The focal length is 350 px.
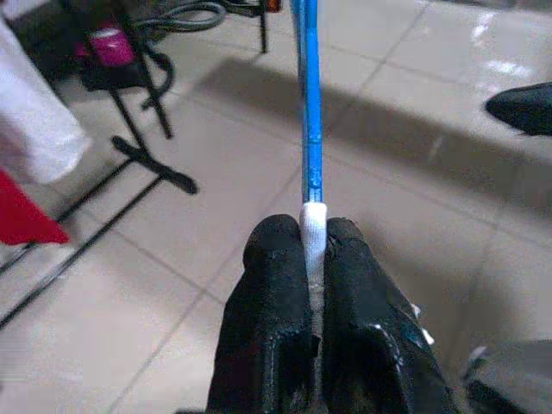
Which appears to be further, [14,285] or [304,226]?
[14,285]

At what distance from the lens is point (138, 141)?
102.1 cm

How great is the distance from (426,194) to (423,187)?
0.075 ft

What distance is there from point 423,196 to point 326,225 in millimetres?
933

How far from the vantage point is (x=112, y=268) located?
902 millimetres

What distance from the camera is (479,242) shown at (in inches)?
33.86

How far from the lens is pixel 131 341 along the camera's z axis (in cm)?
80.5

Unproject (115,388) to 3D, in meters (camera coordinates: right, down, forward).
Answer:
(-0.359, 0.391, 0.761)

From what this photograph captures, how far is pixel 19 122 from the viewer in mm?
669

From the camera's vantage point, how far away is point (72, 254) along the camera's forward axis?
929 millimetres

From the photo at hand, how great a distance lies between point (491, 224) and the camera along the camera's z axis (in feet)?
2.895

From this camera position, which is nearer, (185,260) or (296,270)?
(296,270)

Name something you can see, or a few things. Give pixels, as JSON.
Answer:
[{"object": "blue hanger", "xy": [307, 104]}]

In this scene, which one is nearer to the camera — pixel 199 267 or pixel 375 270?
pixel 375 270

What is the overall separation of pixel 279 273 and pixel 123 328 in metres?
0.883

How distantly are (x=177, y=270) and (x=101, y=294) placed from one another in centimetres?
19.8

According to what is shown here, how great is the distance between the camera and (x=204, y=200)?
985 millimetres

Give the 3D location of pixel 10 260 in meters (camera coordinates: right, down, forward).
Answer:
(-0.712, 0.135, 0.920)
